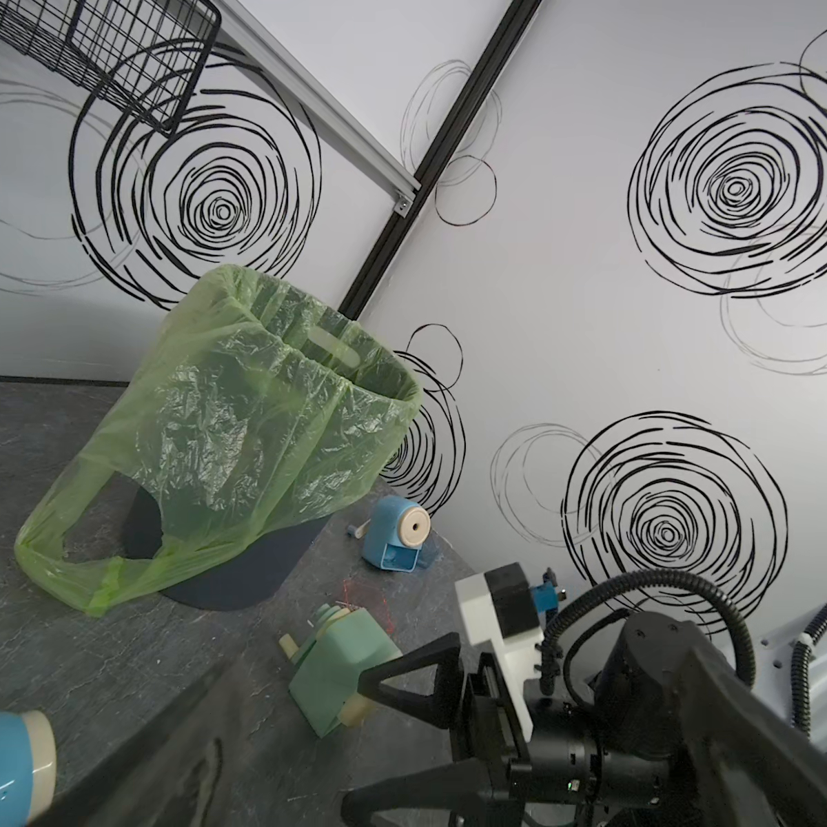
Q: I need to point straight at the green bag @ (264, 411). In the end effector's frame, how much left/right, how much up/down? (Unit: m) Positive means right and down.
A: (-0.135, 0.053)
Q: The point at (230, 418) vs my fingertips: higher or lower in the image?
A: higher
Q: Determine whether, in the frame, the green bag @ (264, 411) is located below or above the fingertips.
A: above
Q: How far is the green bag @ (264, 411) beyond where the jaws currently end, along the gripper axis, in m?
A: 0.225
